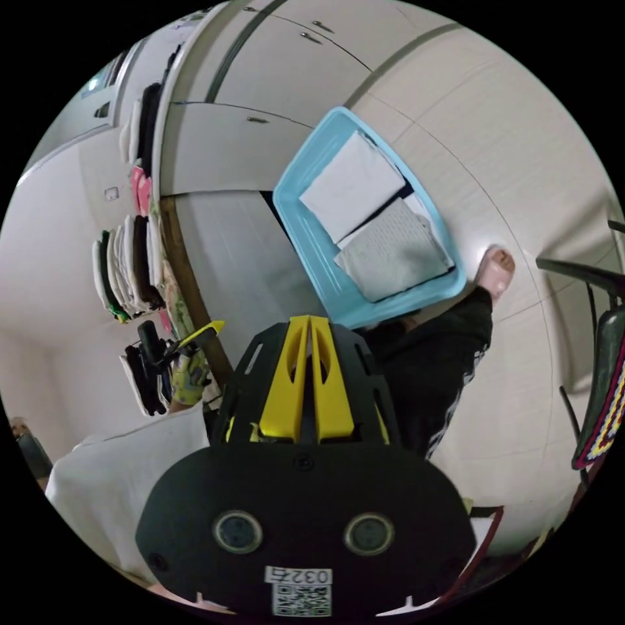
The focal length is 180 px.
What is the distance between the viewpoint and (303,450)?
4.6cm

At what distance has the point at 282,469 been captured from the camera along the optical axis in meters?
0.041

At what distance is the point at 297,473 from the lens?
4.0 cm

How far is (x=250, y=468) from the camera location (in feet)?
0.131

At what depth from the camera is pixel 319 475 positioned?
3.9 cm

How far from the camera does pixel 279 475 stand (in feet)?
0.128

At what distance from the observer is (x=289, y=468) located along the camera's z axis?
0.041m

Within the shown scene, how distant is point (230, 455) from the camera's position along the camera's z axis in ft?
0.139

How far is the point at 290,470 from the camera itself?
4.0 centimetres
